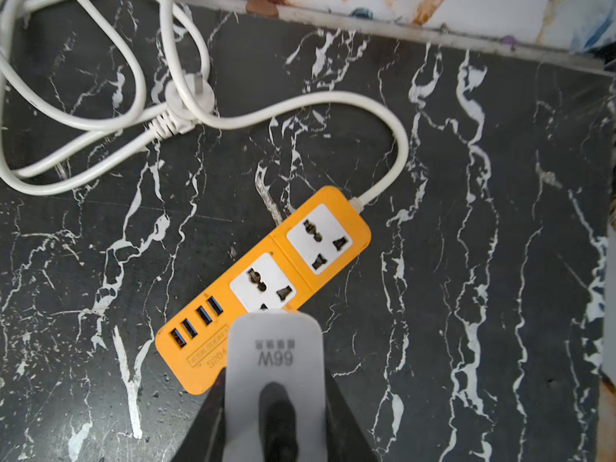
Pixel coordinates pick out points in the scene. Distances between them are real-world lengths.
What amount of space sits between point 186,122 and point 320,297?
0.530 ft

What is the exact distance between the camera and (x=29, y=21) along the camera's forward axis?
198 mm

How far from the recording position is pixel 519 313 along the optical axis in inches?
8.81

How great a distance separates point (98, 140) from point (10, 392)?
0.196 m

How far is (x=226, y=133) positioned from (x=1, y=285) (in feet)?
0.697

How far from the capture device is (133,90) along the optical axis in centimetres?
20.4

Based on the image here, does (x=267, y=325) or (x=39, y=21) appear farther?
(x=39, y=21)

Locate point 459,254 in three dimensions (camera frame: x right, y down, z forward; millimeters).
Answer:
(120, 18, 224)

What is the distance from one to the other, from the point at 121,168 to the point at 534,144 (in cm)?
34.5

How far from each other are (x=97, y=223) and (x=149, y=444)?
16.4 centimetres

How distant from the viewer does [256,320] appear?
7.4 cm

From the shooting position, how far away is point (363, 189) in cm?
22.0

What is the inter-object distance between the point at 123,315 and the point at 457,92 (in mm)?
325

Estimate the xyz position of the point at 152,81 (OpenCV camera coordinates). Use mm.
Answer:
(-132, -118, 206)

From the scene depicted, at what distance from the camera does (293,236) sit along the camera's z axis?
178 millimetres

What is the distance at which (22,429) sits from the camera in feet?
0.556

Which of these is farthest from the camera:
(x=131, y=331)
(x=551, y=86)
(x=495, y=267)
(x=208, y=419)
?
(x=551, y=86)

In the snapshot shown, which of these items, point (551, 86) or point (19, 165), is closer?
point (19, 165)

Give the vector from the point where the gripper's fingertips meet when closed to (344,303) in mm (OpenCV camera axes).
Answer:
(38, 2, 114)

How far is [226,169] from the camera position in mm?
207

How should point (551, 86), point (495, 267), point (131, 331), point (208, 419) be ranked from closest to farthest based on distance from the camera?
point (208, 419)
point (131, 331)
point (495, 267)
point (551, 86)

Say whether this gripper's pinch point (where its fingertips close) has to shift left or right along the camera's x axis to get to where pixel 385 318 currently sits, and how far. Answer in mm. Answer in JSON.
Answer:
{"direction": "right", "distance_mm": 70}

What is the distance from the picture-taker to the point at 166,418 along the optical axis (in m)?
0.183

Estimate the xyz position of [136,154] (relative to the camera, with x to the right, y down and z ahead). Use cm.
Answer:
(-14.2, -5.9, 19.9)

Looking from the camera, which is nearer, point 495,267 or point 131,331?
point 131,331

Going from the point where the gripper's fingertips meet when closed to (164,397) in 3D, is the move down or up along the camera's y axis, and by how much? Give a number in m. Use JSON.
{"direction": "down", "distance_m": 0.067}

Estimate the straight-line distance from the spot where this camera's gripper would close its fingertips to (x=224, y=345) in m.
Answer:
0.087
